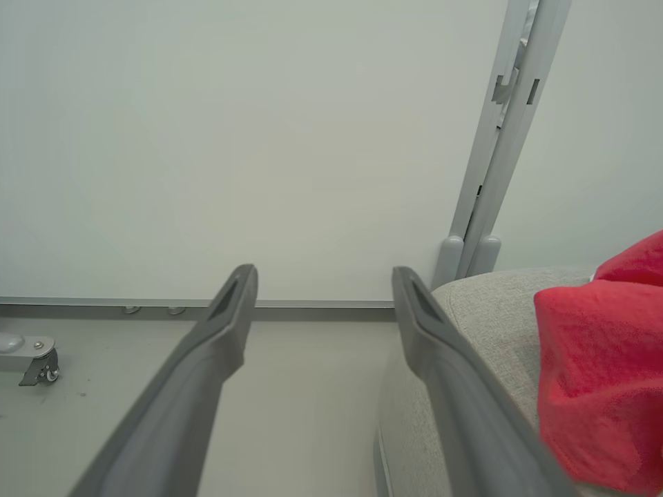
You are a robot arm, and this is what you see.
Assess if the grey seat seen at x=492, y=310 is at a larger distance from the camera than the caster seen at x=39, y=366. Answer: no
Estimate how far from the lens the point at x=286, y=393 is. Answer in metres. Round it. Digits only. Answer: 0.59
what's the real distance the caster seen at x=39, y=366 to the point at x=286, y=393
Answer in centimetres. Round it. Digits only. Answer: 43
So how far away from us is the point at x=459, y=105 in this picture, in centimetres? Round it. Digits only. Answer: 50
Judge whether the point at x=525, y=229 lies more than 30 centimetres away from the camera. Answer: yes
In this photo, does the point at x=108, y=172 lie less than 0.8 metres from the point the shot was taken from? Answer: yes
